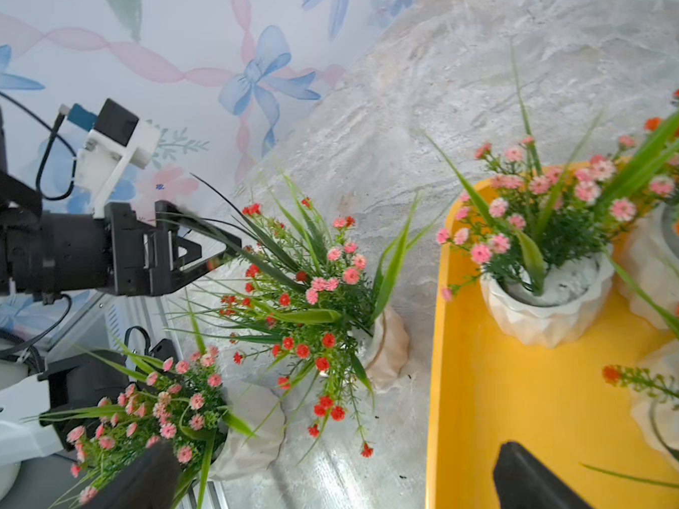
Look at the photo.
The range from the camera to the surface at [20, 410] is 323 millimeters.
Seen from the camera, the surface at [533, 10] lies at a depth of 451 millimeters.
The surface at [533, 10] and the surface at [451, 100] sit about 152 millimeters from each other.
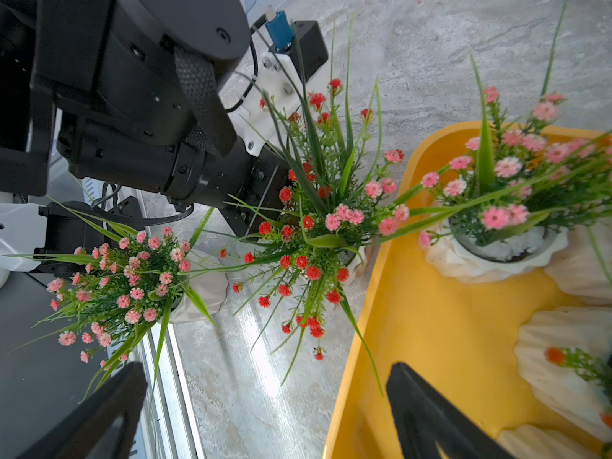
The range from the camera to the surface at [559, 18] is 329 millimeters.
Seen from the camera, the surface at [79, 139] lies at a depth of 118 millimeters.
The surface at [79, 139] and the surface at [18, 332] sit about 549 millimeters from each other.
